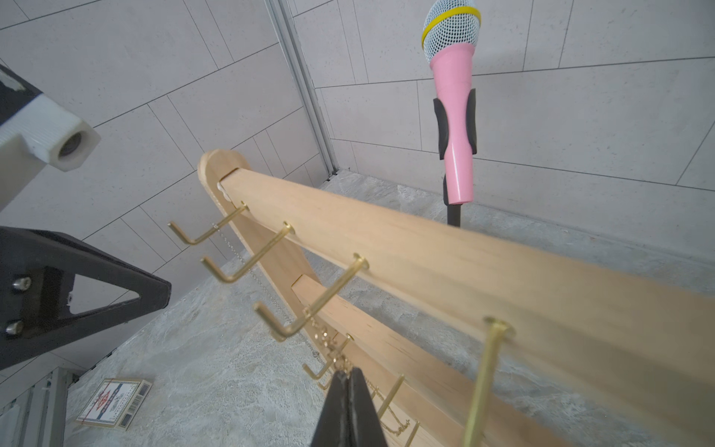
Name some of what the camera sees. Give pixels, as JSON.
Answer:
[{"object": "thin silver chain", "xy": [236, 251]}, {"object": "gold necklace", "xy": [323, 335]}]

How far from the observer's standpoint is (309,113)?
66.5 cm

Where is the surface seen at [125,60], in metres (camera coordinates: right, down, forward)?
(-0.380, -0.285, 0.431)

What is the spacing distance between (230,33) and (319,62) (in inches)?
7.24

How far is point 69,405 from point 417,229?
2.205ft

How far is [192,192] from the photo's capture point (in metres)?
0.558

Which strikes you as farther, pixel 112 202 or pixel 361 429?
pixel 112 202

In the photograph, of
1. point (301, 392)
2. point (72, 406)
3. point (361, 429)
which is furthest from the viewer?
point (72, 406)

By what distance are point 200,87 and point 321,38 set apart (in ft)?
0.866

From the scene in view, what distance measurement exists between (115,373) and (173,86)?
1.663 ft

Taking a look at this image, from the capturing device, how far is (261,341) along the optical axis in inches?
15.75

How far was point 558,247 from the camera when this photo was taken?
0.353m

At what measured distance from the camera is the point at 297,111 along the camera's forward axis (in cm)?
65.1

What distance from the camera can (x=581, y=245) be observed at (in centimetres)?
34.5

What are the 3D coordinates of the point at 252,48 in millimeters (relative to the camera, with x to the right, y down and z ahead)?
(-204, -382, 545)

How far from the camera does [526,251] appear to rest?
0.054 metres

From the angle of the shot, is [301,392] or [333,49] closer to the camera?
[301,392]

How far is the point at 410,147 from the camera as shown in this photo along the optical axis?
1.704 ft
